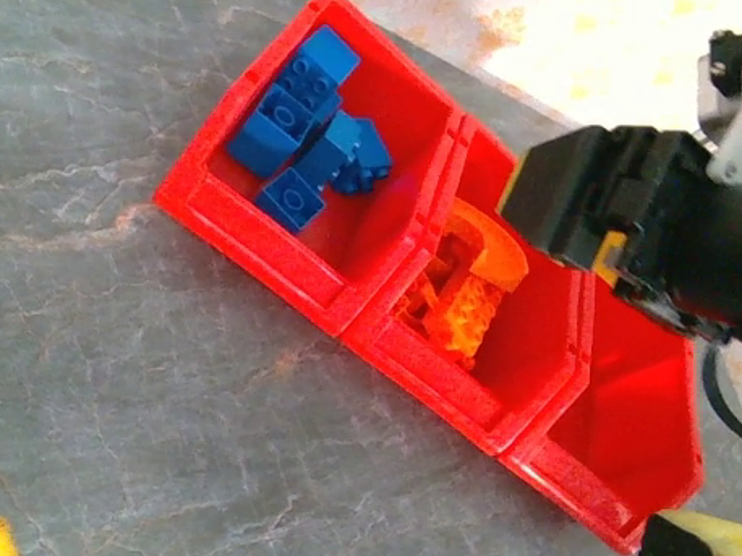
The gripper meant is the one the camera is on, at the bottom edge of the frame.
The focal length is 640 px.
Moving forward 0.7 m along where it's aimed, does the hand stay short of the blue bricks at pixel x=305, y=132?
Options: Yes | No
No
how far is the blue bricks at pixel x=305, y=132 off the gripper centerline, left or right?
Left by 0.012 m.
